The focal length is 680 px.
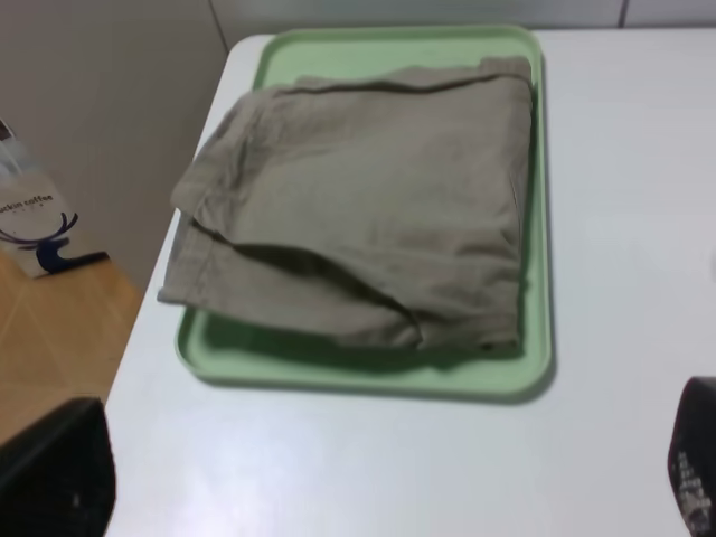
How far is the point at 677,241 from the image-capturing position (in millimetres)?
497

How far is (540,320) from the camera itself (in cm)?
46.6

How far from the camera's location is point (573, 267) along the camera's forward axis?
1.618 feet

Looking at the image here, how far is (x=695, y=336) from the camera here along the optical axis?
455 mm

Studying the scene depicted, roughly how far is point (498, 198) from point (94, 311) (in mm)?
1154

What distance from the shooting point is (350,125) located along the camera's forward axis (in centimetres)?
55.9

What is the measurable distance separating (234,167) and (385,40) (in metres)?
0.229

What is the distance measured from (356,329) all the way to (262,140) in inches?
7.60

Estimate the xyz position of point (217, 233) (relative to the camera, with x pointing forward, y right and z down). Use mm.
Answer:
(491, -101, -23)

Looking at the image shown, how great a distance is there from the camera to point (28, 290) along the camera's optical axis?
1.487 meters

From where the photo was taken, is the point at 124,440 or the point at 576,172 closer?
the point at 124,440

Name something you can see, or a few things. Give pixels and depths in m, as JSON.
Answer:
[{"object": "tray", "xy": [536, 326], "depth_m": 0.465}, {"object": "folded khaki jeans", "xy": [369, 213], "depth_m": 0.484}, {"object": "white paper bag", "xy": [35, 206], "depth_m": 1.323}]

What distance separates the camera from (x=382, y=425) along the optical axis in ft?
1.456

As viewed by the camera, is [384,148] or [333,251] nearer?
[333,251]

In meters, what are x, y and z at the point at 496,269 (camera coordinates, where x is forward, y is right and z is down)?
(0.462, 0.094, 0.003)

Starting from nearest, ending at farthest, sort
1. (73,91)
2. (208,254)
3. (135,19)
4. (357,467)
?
(357,467) → (208,254) → (135,19) → (73,91)

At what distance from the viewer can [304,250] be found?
1.500 ft

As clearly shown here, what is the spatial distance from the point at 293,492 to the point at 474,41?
440 millimetres
